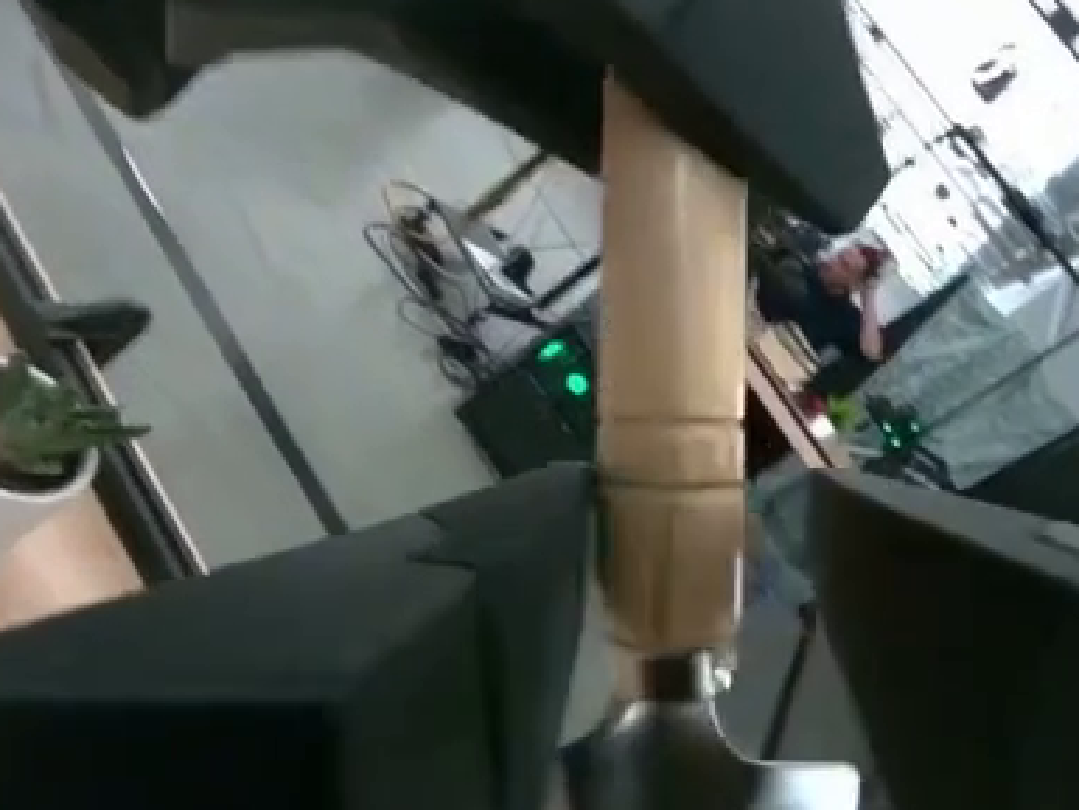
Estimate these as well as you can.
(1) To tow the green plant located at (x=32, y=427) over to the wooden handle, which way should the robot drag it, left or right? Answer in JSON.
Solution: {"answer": "right"}
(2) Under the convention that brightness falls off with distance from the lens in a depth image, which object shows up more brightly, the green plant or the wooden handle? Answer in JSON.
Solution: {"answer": "the wooden handle"}
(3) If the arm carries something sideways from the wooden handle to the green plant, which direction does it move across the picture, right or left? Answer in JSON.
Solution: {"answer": "left"}
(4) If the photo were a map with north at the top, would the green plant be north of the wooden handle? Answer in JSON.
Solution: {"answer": "no"}
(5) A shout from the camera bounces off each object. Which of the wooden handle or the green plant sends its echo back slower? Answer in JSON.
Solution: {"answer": "the green plant"}
